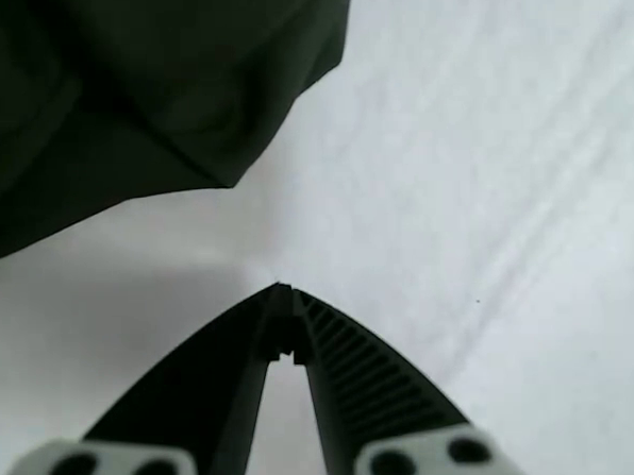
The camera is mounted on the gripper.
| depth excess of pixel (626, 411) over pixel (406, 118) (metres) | 0.037 |
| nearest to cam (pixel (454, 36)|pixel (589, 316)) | pixel (454, 36) |
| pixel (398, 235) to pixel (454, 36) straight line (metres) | 0.051 |
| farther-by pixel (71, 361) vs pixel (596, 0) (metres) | 0.041 |
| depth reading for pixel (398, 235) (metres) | 0.131 |
